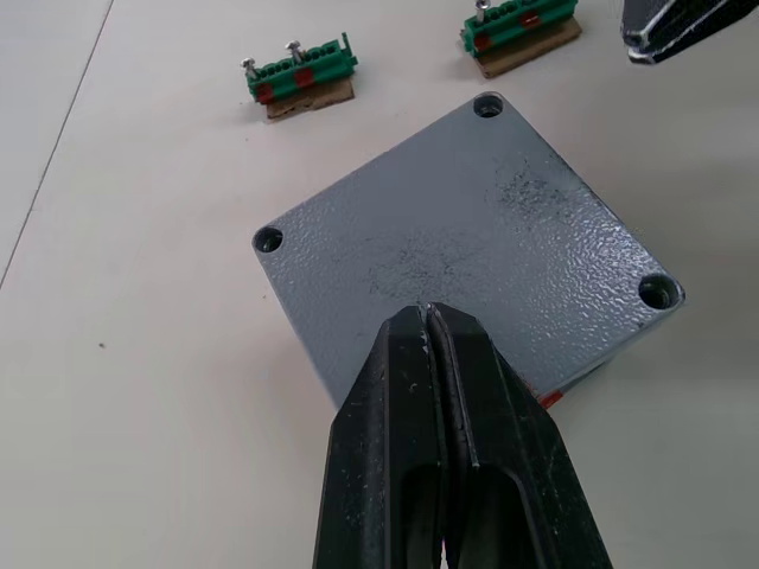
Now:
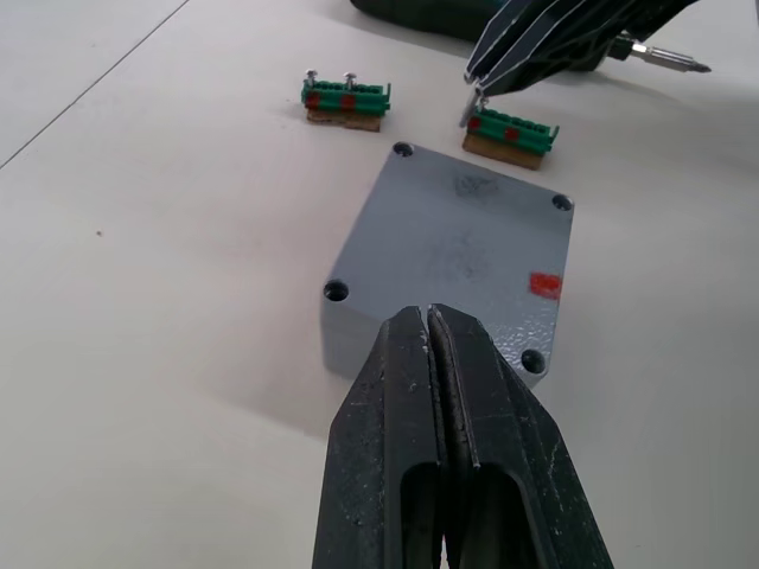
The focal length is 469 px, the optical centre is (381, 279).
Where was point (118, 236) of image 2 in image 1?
[119, 344]
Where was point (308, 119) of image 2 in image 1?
[269, 117]
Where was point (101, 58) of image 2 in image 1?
[39, 140]
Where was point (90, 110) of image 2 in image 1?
[48, 207]
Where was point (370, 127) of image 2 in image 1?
[342, 96]
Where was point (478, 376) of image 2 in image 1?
on the gripper
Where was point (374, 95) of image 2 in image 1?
[331, 55]
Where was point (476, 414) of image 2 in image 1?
on the gripper
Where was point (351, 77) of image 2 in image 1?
[295, 47]
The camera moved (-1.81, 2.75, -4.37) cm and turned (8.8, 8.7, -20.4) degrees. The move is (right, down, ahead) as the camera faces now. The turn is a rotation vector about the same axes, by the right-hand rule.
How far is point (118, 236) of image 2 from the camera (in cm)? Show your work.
Same point in image 1: (119, 344)
Lens distortion: small
Without the rotation = (119, 344) rotated by (-8.8, -8.7, 20.4) degrees = (-10, 306)
Shift in x = -10 - 118 = -128 px
Pixels from centre = -10 - 381 = -391 px
Depth = (focal length × move right - pixels from centre × move ahead) / shift = (469 × (-1.81) - (-391) × (-4.37)) / (-128) = (-848.89 - 1708.67) / (-128) = -2557.56 / (-128) = 20.0 cm
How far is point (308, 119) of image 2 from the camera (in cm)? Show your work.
Same point in image 1: (269, 117)
Lens distortion: small
Without the rotation = (269, 117) rotated by (-8.8, -8.7, 20.4) degrees = (251, 148)
Shift in x = 251 - 308 = -57 px
Pixels from centre = 251 - 381 = -130 px
Depth = (focal length × move right - pixels from centre × move ahead) / shift = (469 × (-1.81) - (-130) × (-4.37)) / (-57) = (-848.89 - 568.1) / (-57) = -1416.99 / (-57) = 24.9 cm
